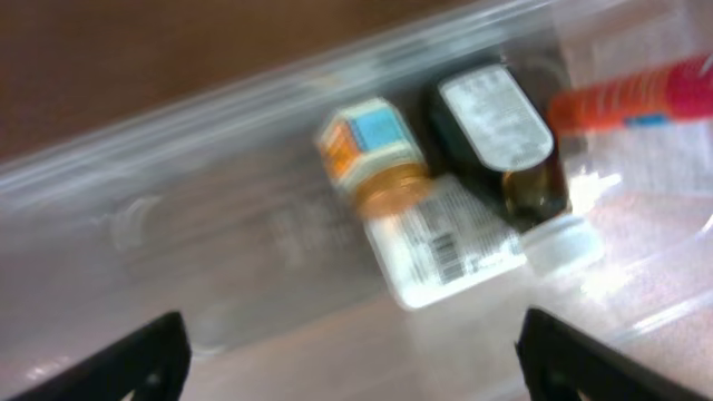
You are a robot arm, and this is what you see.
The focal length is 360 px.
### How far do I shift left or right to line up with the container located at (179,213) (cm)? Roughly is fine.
left: 10 centimetres

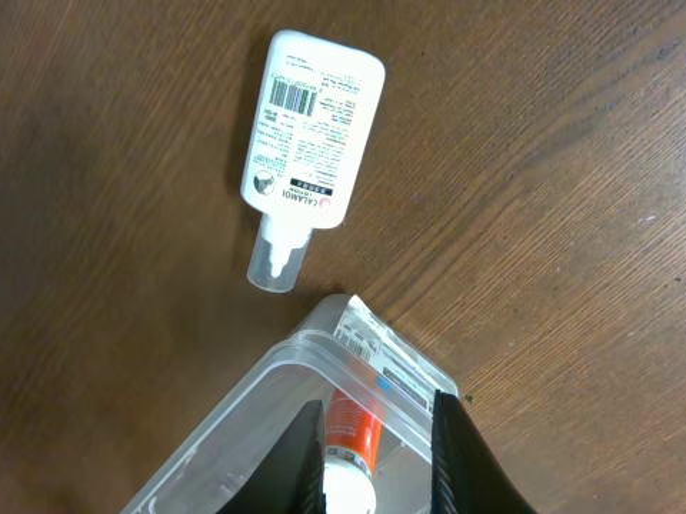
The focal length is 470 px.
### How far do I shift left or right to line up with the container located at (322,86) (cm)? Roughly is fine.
left: 2 centimetres

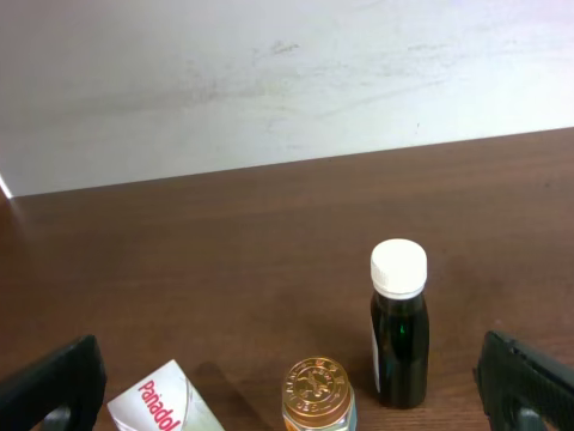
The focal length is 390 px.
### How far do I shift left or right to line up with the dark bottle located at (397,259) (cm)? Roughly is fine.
right: 6 centimetres

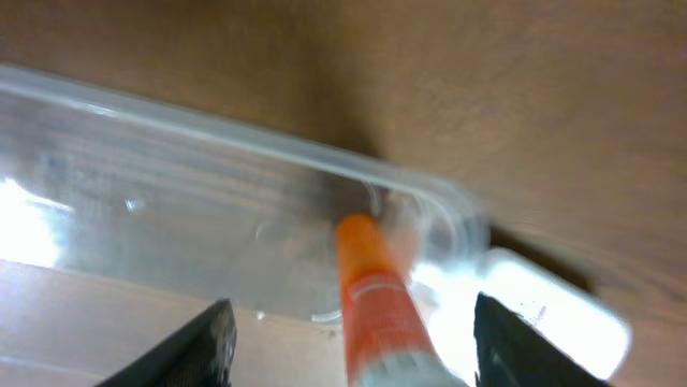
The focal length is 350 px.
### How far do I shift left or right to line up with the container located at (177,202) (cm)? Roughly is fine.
left: 10 centimetres

